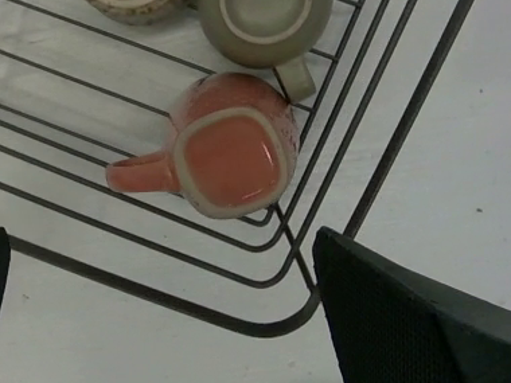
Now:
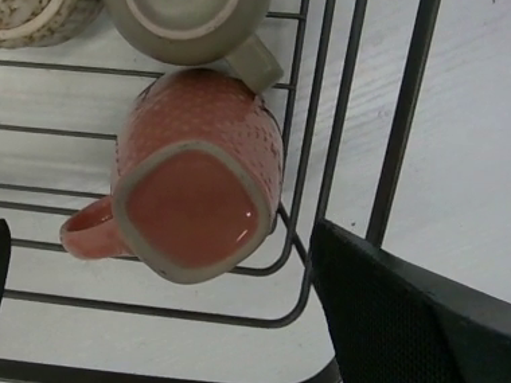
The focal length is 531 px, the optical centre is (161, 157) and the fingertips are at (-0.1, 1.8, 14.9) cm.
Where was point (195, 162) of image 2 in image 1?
[246, 126]
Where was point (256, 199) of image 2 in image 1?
[282, 166]
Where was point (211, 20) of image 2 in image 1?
[277, 35]
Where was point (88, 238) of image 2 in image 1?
[128, 173]
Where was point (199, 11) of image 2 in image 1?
[271, 25]
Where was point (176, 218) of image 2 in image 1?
[219, 164]
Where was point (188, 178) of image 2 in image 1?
[237, 137]
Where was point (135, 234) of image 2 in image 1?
[184, 169]
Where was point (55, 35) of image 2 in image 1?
[148, 16]
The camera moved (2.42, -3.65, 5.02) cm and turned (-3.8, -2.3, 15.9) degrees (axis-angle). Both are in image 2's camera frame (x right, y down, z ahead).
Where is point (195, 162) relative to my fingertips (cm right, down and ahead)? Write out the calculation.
In image 1: (246, 126)
Lens distortion: small
With the camera's turn undone = (246, 126) rotated by (3.8, 2.3, -15.9) degrees = (252, 65)
Parallax in y = 65 − 162 = -97 px
Pixels from centre = 65 − 157 = -92 px
Depth = (focal length × move down − pixels from centre × move ahead) / parallax = (531 × (-3.65) − (-92) × 5.02) / (-97) = (-1938.15 − (-461.84)) / (-97) = -1476.31 / (-97) = 15.2 cm
Right of the camera = (x − centre x) × depth / focal length = (195 − 161) × 15.2 / 531 = 1.0 cm
Down from the camera = (y − centre y) × depth / focal length = (162 − 157) × 15.2 / 531 = 0.1 cm
Offset = (right, down, depth) − fingertips = (1.0, 0.1, 15.2) − (-0.1, 1.8, 14.9) = (1.1, -1.7, 0.3) cm
If I closed now, would that point be between the fingertips? maybe
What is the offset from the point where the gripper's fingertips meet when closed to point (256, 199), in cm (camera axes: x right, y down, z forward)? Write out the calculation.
In image 1: (282, 166)
Lens distortion: small
With the camera's turn undone = (282, 166) rotated by (3.8, 2.3, -15.9) degrees = (298, 94)
Parallax in y = 94 − 199 = -105 px
Pixels from centre = 94 − 157 = -63 px
Depth = (focal length × move down − pixels from centre × move ahead) / parallax = (531 × (-3.65) − (-63) × 5.02) / (-105) = (-1938.15 − (-316.26)) / (-105) = -1621.89 / (-105) = 15.4 cm
Right of the camera = (x − centre x) × depth / focal length = (256 − 161) × 15.4 / 531 = 2.8 cm
Down from the camera = (y − centre y) × depth / focal length = (199 − 157) × 15.4 / 531 = 1.2 cm
Offset = (right, down, depth) − fingertips = (2.8, 1.2, 15.4) − (-0.1, 1.8, 14.9) = (2.9, -0.6, 0.5) cm
If I closed now, would that point be between the fingertips? maybe
